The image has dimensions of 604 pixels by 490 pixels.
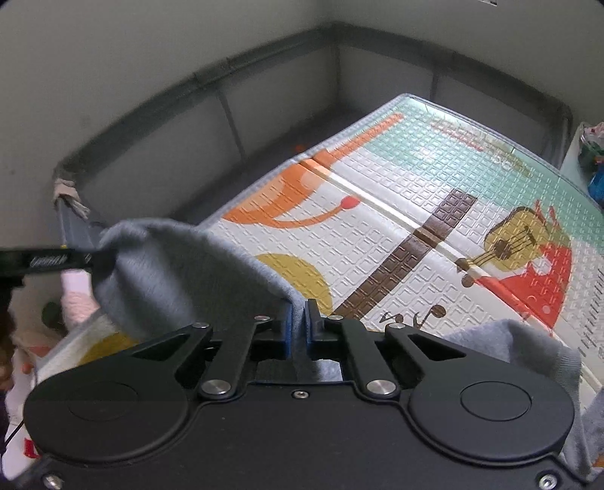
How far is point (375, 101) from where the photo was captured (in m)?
1.366

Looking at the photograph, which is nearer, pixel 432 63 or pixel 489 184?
pixel 489 184

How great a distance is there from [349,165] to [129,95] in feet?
2.930

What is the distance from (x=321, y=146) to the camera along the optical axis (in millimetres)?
402

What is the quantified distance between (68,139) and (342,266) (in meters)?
1.022

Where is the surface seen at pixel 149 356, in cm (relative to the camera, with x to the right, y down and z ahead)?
(-4.3, 3.5, 6.9)

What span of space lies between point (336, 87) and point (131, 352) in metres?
1.650

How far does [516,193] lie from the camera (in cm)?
29.0

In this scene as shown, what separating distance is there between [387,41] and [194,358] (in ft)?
4.709

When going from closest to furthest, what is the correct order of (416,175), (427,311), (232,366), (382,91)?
(232,366) < (427,311) < (416,175) < (382,91)

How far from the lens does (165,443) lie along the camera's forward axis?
3.6 cm

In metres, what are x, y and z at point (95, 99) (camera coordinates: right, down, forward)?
(-0.696, -0.472, 0.701)

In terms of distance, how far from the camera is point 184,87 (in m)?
0.911

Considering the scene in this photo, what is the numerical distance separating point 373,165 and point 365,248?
13.7cm

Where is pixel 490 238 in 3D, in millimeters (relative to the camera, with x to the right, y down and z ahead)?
(213, 3, 259)

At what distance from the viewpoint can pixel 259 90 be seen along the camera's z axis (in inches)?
45.26

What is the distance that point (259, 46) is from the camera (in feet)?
3.298

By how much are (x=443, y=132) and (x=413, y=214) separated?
20.1 cm

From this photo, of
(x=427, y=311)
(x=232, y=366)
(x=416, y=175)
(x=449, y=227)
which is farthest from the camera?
(x=416, y=175)

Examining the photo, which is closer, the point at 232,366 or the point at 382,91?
the point at 232,366

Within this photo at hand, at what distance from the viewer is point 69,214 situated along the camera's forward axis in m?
0.610

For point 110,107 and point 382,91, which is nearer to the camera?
point 110,107

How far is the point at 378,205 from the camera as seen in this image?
30.8cm
